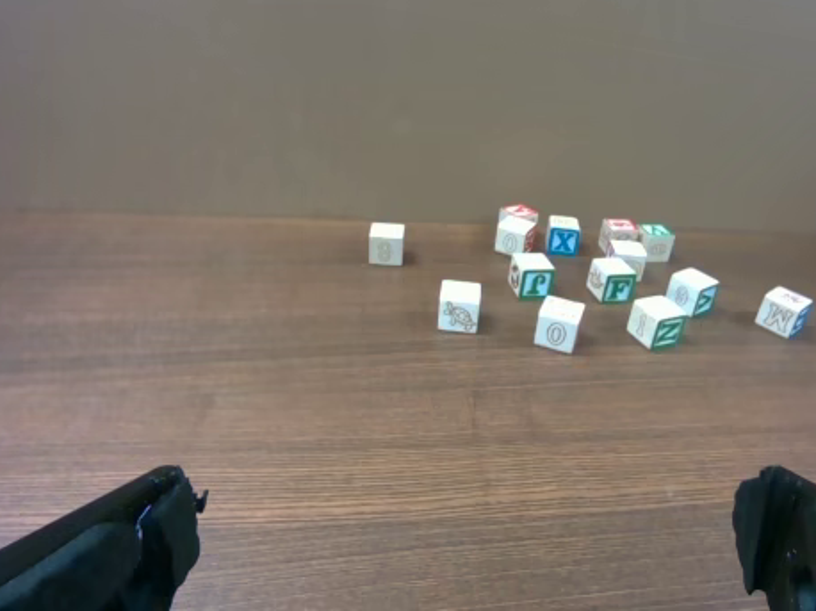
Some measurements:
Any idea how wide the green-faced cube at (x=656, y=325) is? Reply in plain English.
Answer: Somewhere near 3.9 centimetres.
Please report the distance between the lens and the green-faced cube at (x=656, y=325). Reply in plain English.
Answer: Depth: 44.7 centimetres.
